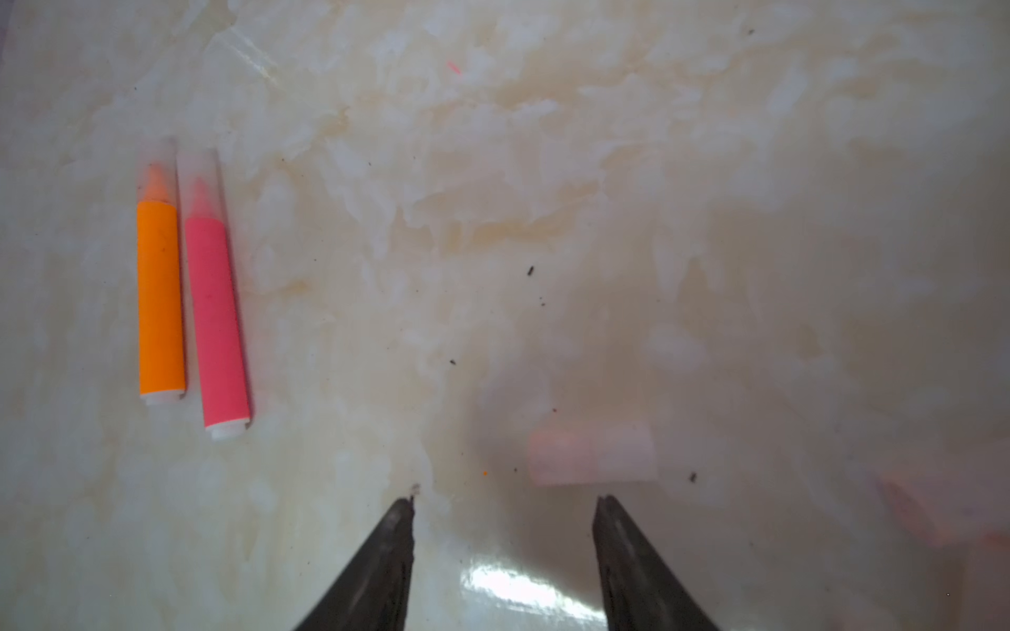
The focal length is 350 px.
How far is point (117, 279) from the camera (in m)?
0.204
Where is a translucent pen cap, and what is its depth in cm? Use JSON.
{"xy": [198, 163], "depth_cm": 18.9}
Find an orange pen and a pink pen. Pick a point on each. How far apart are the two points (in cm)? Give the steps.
Orange pen: pixel (159, 290), depth: about 17.5 cm
Pink pen: pixel (215, 316), depth: about 16.0 cm
Offset across the image: about 4.3 cm
Depth offset = 17.5 - 16.0 = 1.5 cm
Distance = sqrt(offset across the image^2 + depth offset^2) = sqrt(4.3^2 + 1.5^2) = 4.6 cm
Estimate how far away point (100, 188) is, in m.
0.220
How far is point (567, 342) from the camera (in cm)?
11.9
